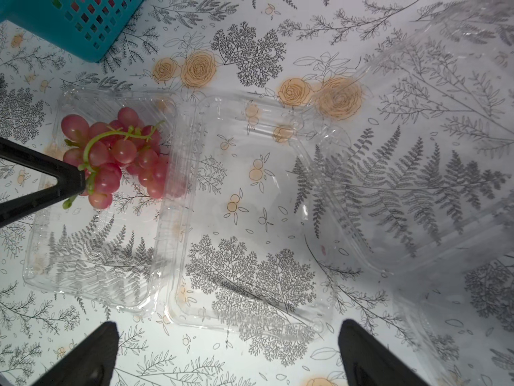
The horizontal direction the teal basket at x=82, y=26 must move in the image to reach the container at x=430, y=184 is right.
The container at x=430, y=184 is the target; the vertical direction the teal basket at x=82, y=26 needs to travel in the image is down.
